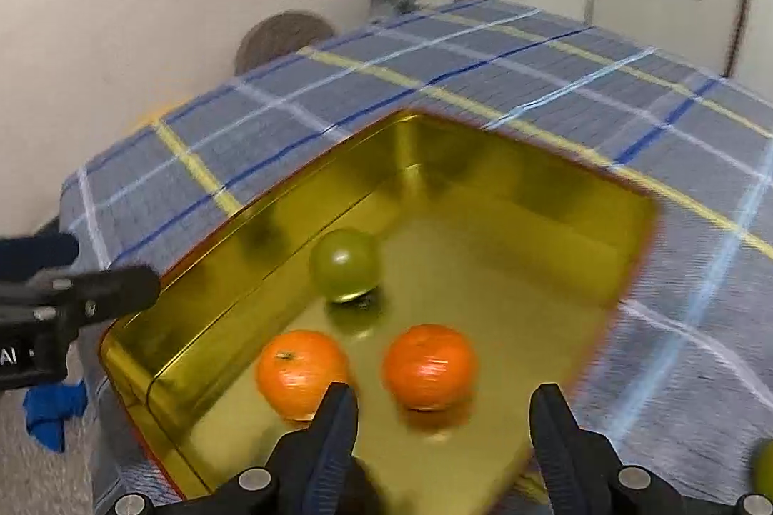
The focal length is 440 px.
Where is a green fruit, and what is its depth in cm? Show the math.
Pixel: (343, 258)
Endpoints: (345, 228), (345, 301)
Size in pixels = 301 - 228 = 73 px
Physical size ≈ 3.6 cm
Distance from the camera = focal length × physical size / size in pixels = 440 × 3.6 / 73 = 21.7 cm
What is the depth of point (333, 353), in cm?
17.8
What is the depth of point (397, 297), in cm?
22.9
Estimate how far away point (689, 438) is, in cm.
16.6
